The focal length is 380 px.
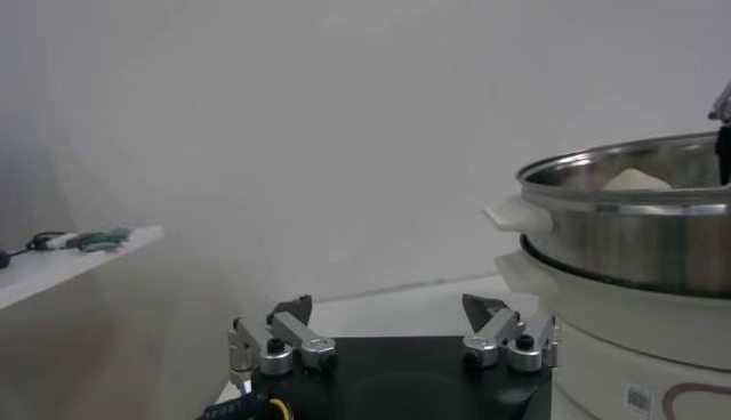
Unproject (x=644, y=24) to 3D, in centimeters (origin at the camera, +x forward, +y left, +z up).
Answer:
(59.1, -43.9, 30.1)

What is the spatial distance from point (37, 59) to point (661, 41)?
1.02 metres

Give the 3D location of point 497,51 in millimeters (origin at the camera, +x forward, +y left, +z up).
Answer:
(602, -207, 261)

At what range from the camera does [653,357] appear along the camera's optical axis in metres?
0.27

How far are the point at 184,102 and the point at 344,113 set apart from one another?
27.1 cm

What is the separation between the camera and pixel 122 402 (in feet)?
2.49

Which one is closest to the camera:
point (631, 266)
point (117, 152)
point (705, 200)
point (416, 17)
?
point (705, 200)

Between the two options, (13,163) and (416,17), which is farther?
(13,163)

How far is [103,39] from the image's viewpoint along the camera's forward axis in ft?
2.00

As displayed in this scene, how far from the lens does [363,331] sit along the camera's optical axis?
0.57m

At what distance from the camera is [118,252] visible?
0.47 meters

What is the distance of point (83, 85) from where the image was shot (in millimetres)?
625

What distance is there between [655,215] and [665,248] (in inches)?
0.91

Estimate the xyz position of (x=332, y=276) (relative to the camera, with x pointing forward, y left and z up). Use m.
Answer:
(0.696, 0.067, -0.117)

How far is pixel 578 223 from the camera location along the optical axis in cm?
28.8

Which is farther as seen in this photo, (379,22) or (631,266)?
(379,22)

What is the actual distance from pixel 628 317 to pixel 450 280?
42.1cm

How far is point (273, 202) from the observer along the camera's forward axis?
666mm

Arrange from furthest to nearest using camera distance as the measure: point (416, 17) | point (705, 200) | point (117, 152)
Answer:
1. point (117, 152)
2. point (416, 17)
3. point (705, 200)

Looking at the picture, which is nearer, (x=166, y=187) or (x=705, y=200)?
(x=705, y=200)

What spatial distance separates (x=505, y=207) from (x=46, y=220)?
79.2 centimetres

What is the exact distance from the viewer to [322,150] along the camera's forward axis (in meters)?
0.64

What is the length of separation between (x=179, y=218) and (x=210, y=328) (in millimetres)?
222
